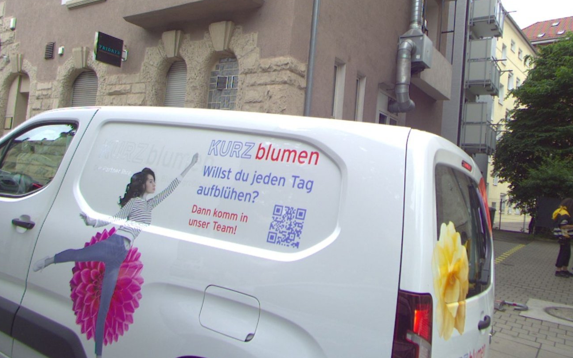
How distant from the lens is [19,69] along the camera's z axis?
1340cm

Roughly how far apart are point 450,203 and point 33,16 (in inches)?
580

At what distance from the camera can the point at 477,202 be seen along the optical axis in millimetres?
2087

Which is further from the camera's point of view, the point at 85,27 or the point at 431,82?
the point at 431,82

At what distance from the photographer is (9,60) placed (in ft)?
45.3

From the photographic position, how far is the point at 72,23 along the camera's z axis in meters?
11.9

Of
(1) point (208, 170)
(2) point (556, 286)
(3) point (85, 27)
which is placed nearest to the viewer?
(1) point (208, 170)

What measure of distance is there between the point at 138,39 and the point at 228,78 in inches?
115

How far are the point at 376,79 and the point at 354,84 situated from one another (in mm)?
1262

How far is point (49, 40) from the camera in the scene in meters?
12.6

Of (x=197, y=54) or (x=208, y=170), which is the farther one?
(x=197, y=54)

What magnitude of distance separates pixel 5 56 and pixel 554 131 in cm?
2388

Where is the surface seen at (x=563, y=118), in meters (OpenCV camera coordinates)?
(14.49, -3.04, 21.81)

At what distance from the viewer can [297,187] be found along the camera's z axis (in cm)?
182

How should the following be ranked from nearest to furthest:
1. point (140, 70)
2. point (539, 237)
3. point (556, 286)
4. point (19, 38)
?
point (556, 286) → point (140, 70) → point (19, 38) → point (539, 237)

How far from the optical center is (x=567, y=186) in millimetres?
16930

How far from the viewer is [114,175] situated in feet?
7.82

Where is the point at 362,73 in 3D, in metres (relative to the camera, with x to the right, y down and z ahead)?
(1.73, -2.31, 9.77)

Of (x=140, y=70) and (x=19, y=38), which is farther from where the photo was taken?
(x=19, y=38)

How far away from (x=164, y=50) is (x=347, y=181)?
9101 mm

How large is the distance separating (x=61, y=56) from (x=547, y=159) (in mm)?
20741

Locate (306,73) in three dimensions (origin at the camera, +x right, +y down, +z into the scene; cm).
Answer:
(38, -186, 794)

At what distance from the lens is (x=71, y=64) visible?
11858 millimetres
